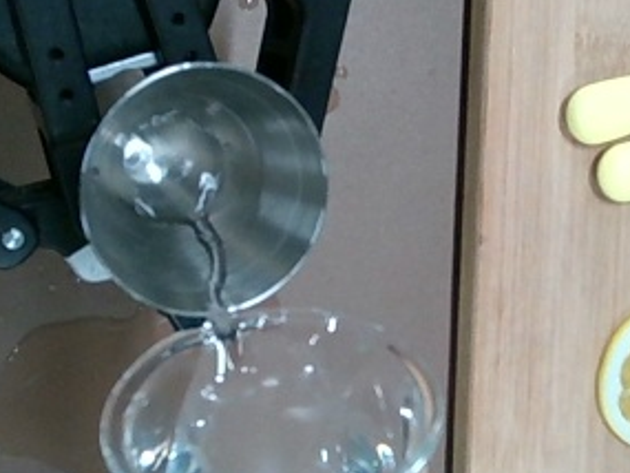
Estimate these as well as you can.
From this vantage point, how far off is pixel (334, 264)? roughly 31.1 centimeters
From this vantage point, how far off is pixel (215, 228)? roughly 15.5 centimeters
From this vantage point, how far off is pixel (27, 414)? roughly 29.3 centimeters
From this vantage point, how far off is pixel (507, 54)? roughly 29.8 centimeters
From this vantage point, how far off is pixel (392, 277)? roughly 31.7 centimeters
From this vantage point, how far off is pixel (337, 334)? roughly 14.7 centimeters
